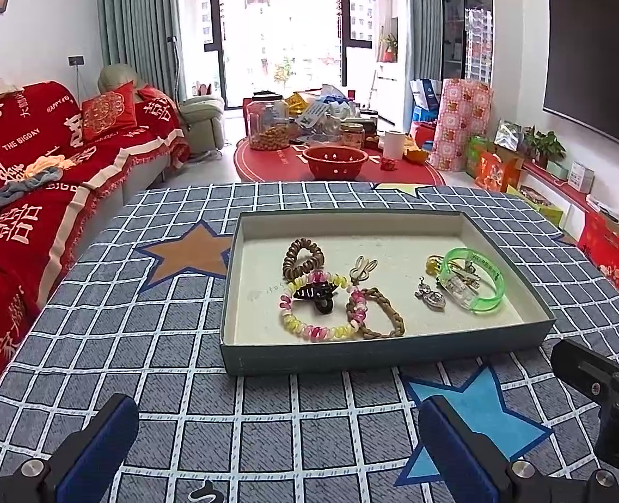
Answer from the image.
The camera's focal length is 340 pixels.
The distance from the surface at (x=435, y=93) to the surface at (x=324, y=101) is 2.0 m.
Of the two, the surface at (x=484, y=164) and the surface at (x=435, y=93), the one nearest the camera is the surface at (x=484, y=164).
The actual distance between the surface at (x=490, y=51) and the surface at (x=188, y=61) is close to 3.0 m.
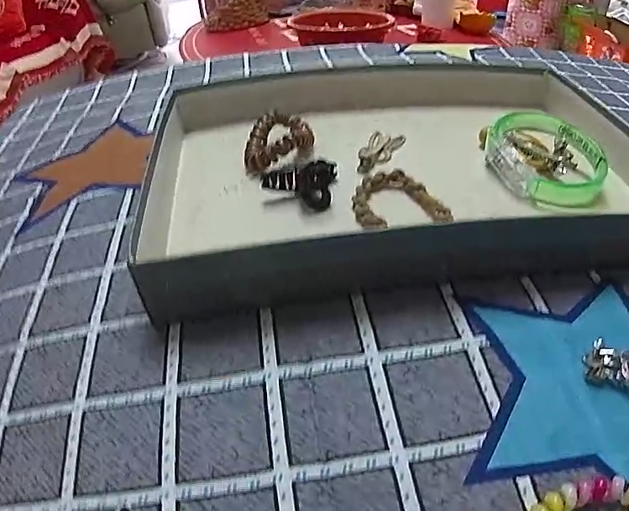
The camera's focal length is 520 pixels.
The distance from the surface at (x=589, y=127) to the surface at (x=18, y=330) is 0.4 m.
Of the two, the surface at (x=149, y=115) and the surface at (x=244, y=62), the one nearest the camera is the surface at (x=149, y=115).
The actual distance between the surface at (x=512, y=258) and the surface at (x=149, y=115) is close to 0.3 m.
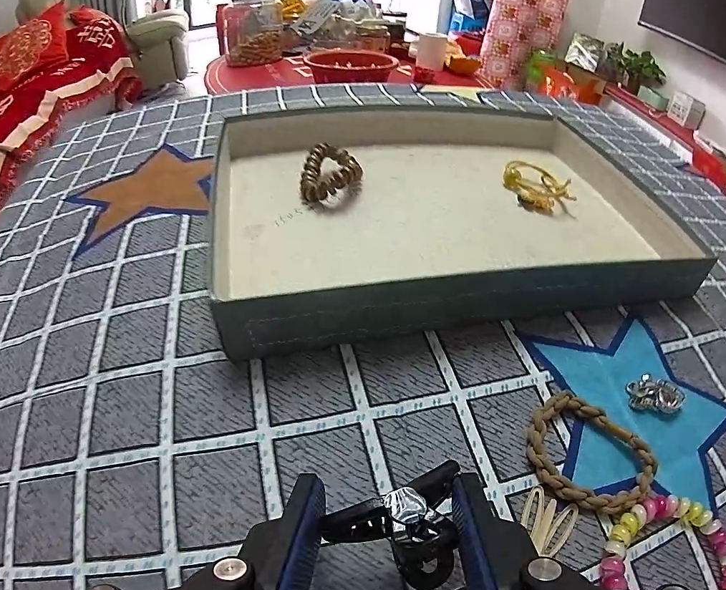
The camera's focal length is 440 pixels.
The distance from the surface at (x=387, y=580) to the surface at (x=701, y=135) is 2.2 m.
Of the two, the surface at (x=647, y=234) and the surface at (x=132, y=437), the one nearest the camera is the surface at (x=132, y=437).
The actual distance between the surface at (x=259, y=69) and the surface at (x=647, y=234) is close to 1.0 m.
